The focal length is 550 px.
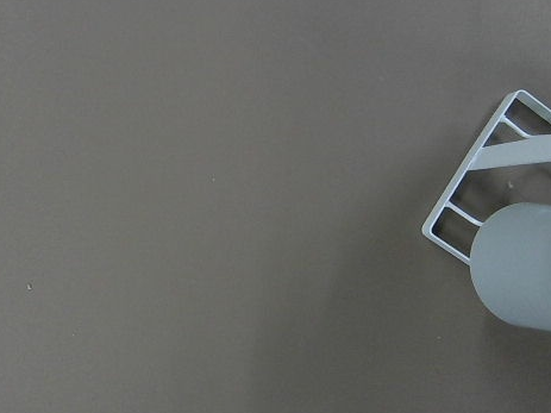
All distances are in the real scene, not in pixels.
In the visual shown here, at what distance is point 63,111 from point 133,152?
0.06 m

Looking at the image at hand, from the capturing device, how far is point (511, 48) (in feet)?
1.43

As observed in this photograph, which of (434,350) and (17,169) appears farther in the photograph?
(434,350)

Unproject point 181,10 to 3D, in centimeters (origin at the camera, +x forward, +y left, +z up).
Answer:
(39.6, 6.9, 14.4)

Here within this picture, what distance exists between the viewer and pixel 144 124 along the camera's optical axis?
1.286 feet

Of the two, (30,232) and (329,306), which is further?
(329,306)

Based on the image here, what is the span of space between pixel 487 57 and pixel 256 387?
0.30 m

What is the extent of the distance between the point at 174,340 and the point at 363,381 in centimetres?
14.2

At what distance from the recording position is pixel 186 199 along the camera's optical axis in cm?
39.7

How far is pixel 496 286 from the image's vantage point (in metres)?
0.32

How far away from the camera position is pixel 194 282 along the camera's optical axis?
398mm

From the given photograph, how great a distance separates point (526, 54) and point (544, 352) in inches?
9.03

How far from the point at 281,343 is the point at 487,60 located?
0.871ft

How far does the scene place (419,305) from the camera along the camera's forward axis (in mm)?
425

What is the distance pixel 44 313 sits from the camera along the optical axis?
38.1 cm

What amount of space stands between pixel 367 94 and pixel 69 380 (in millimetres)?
299

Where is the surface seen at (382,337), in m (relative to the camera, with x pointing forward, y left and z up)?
(0.420, -0.079, -0.097)

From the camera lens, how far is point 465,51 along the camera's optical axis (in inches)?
16.97

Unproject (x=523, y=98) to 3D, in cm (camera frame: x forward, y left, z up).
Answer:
(43.2, -18.7, 8.2)

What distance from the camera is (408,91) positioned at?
0.42m

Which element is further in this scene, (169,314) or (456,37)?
(456,37)
